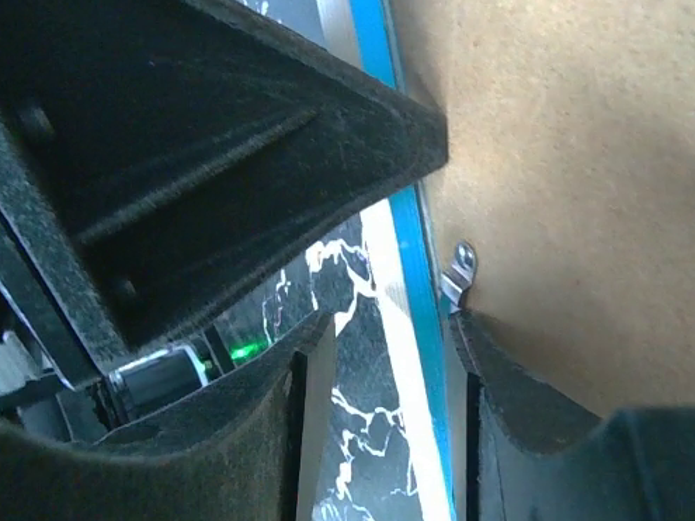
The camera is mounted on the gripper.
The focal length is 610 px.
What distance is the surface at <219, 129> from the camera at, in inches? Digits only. 4.2
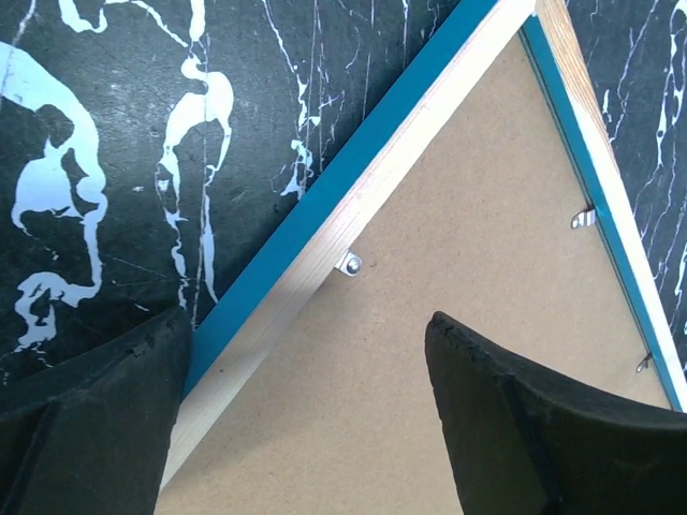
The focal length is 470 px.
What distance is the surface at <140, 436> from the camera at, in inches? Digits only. 4.0
